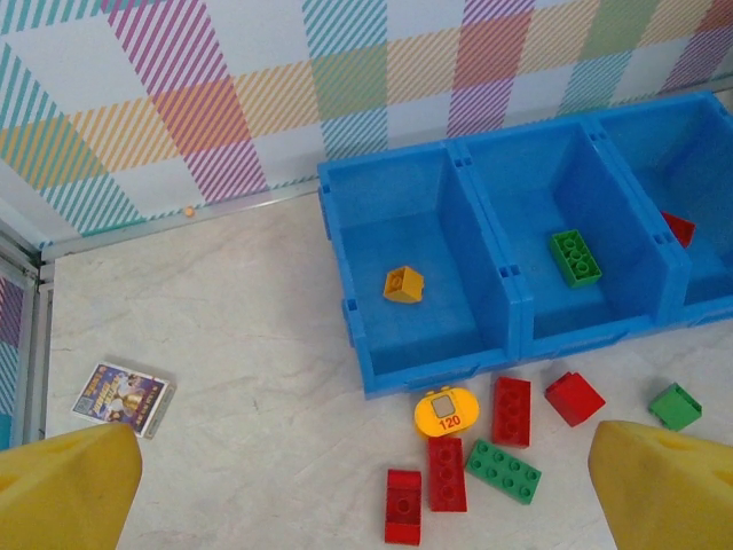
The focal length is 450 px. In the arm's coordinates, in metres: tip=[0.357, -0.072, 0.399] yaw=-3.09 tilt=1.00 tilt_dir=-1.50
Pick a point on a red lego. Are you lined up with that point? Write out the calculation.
Red lego: pixel (447, 478)
Where the gripper would land, going straight down: (377, 523)
Offset right in the image: about 0.067 m
Offset up in the image: about 0.037 m
Image right, in the arm's axes = (cos(yaw), sin(yaw)) = (cos(-3.09), sin(-3.09)) = (-0.999, -0.052)
Image up, in the arm's axes = (-sin(yaw), cos(yaw)) = (0.052, -0.999)
Move = offset right * image right + offset up * image up = 0.067 * (-0.999, -0.052) + 0.037 * (0.052, -0.999) = (-0.065, -0.040) m
Goal = tip + move = (0.357, -0.072) + (-0.065, -0.040) = (0.292, -0.112) m
Distance to move = sqrt((-0.065)^2 + (-0.040)^2) = 0.076 m
Lined up (within 0.02 m)? 0.076 >= 0.02, so no
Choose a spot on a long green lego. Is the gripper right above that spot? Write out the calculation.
Long green lego: pixel (495, 466)
Where the gripper would land, going straight down: (377, 523)
Offset right in the image: about 0.112 m
Offset up in the image: about 0.045 m
Image right, in the arm's axes = (cos(yaw), sin(yaw)) = (cos(-3.09), sin(-3.09)) = (-0.999, -0.052)
Image up, in the arm's axes = (-sin(yaw), cos(yaw)) = (0.052, -0.999)
Move = offset right * image right + offset up * image up = 0.112 * (-0.999, -0.052) + 0.045 * (0.052, -0.999) = (-0.110, -0.051) m
Goal = tip + move = (0.357, -0.072) + (-0.110, -0.051) = (0.247, -0.123) m
Distance to move = sqrt((-0.110)^2 + (-0.051)^2) = 0.121 m
Lined up (within 0.02 m)? 0.121 >= 0.02, so no
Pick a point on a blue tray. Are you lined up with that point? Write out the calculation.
Blue tray: pixel (466, 211)
Where the gripper would land, going straight down: (377, 523)
Offset right in the image: about 0.102 m
Offset up in the image: about 0.280 m
Image right, in the arm's axes = (cos(yaw), sin(yaw)) = (cos(-3.09), sin(-3.09)) = (-0.999, -0.052)
Image up, in the arm's axes = (-sin(yaw), cos(yaw)) = (0.052, -0.999)
Move = offset right * image right + offset up * image up = 0.102 * (-0.999, -0.052) + 0.280 * (0.052, -0.999) = (-0.087, -0.285) m
Goal = tip + move = (0.357, -0.072) + (-0.087, -0.285) = (0.270, -0.357) m
Distance to move = sqrt((-0.087)^2 + (-0.285)^2) = 0.298 m
Lined up (within 0.02 m)? 0.298 >= 0.02, so no
